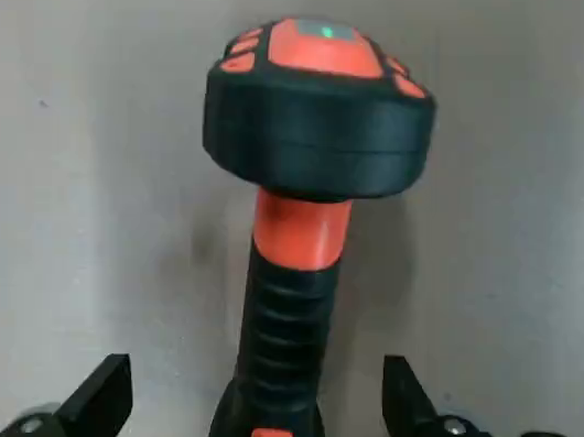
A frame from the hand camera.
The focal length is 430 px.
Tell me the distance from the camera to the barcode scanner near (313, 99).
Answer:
About 11cm
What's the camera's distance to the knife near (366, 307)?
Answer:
No knife visible
